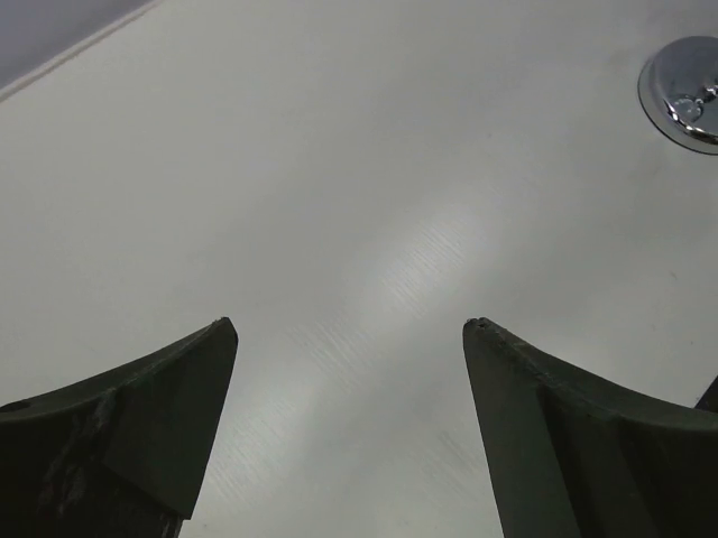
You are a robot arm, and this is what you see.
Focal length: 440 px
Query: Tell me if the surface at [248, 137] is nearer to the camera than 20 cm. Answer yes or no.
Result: no
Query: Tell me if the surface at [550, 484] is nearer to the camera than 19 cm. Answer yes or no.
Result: yes
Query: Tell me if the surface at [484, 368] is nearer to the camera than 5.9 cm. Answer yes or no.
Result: no
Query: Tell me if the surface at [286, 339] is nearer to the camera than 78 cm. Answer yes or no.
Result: yes
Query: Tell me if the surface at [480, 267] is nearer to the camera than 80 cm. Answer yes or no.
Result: yes
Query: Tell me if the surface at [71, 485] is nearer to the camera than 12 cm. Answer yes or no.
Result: yes
